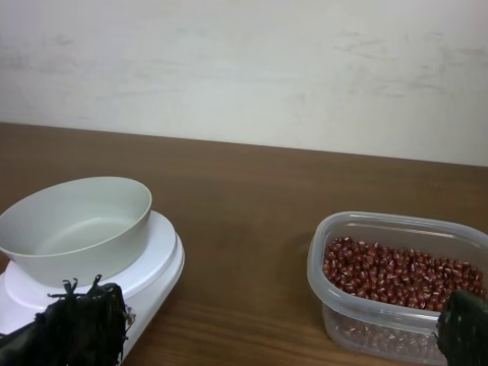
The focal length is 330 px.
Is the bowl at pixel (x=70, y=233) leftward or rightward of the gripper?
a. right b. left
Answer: b.
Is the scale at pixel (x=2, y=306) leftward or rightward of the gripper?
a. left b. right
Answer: a.
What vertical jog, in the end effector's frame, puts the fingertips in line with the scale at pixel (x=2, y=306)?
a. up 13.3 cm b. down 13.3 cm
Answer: b.
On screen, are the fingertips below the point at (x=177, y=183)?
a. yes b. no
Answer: a.
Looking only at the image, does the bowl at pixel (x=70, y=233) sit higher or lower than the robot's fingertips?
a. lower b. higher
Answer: b.
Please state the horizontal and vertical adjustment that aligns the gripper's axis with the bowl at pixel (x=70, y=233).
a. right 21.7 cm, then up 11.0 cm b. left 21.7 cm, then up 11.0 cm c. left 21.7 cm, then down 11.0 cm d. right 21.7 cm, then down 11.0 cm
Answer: c.
